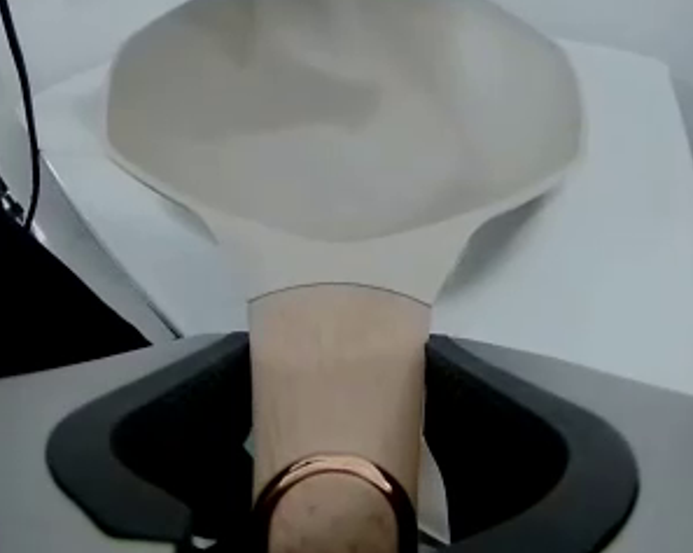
The camera sees pixel (80, 376) at a depth of 7.4 cm.
Of pixel (99, 3) and pixel (647, 232), the camera is farther from pixel (99, 3).
Pixel (325, 484) lies at roughly 9.1 cm from the camera.
The distance between the lens and pixel (199, 239) is 18.6 cm.
Of the two, pixel (509, 257) and pixel (269, 453), the farther is pixel (509, 257).
